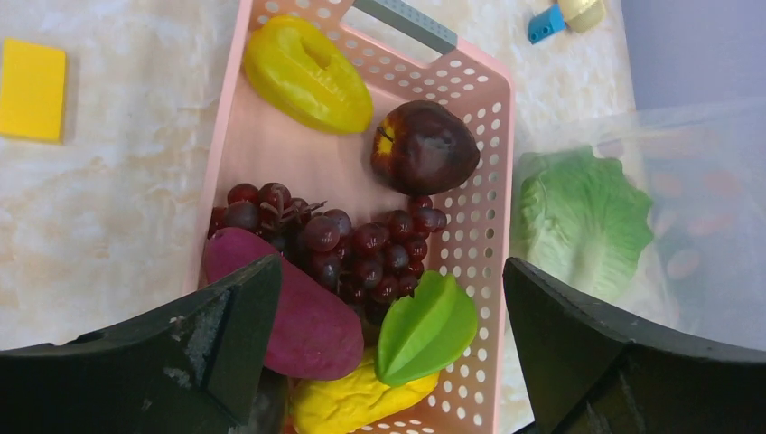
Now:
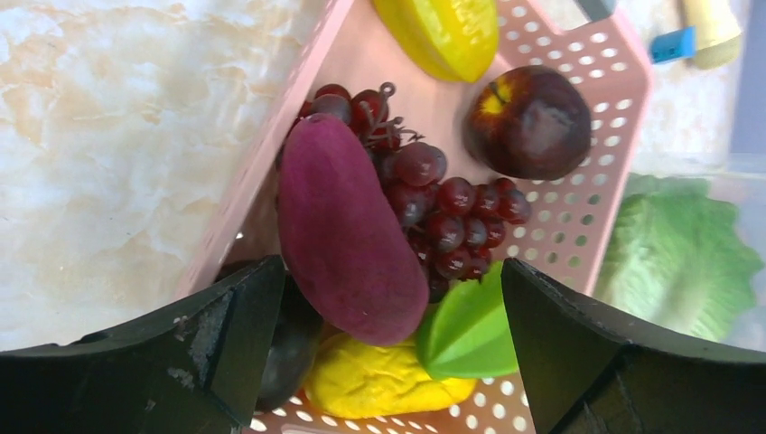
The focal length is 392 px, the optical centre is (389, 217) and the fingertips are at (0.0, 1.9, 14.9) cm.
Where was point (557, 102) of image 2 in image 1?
[431, 132]
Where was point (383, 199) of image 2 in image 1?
[300, 272]
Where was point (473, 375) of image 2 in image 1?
[426, 373]
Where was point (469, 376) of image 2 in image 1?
[423, 375]
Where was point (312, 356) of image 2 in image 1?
[284, 402]
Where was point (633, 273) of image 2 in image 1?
[544, 244]
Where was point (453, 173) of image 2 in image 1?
[374, 206]
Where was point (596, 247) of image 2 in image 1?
[502, 236]
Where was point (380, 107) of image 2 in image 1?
[279, 201]
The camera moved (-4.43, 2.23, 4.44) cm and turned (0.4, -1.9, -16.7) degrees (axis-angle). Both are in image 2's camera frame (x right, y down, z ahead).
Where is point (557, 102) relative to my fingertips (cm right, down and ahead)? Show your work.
In image 1: (431, 132)
Lens distortion: small
Corrected for the turn = (431, 132) rotated by (-0.4, 1.9, 16.7) degrees = (466, 152)
Disparity in x = 466 - 557 = -91 px
Pixels from centre = 466 - 389 = 77 px
Depth = (focal length * move right - pixels from centre * move ahead) / disparity = (392 * (-4.43) - 77 * 4.44) / (-91) = (-1736.56 - 341.88) / (-91) = -2078.44 / (-91) = 22.8 cm
Right of the camera = (x - centre x) * depth / focal length = (557 - 389) * 22.8 / 392 = 9.8 cm
Down from the camera = (y - centre y) * depth / focal length = (102 - 217) * 22.8 / 392 = -6.7 cm
From the fingertips = (right, down, depth) - fingertips = (9.8, -6.7, 22.8) - (0.0, 1.9, 14.9) = (9.8, -8.6, 7.9) cm
Would closing now pinch that exact spot? no
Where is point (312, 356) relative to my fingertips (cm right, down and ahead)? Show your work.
In image 1: (284, 402)
Lens distortion: small
Corrected for the turn = (284, 402) rotated by (-0.4, 1.9, 16.7) degrees = (249, 367)
Disparity in x = 249 - 312 = -63 px
Pixels from centre = 249 - 389 = -140 px
Depth = (focal length * move right - pixels from centre * move ahead) / disparity = (392 * (-4.43) - (-140) * 4.44) / (-63) = (-1736.56 - (-621.6)) / (-63) = -1114.96 / (-63) = 17.7 cm
Right of the camera = (x - centre x) * depth / focal length = (312 - 389) * 17.7 / 392 = -3.5 cm
Down from the camera = (y - centre y) * depth / focal length = (356 - 217) * 17.7 / 392 = 6.3 cm
From the fingertips = (right, down, depth) - fingertips = (-3.5, 6.3, 17.7) - (0.0, 1.9, 14.9) = (-3.5, 4.4, 2.8) cm
Would closing now pinch that exact spot? no
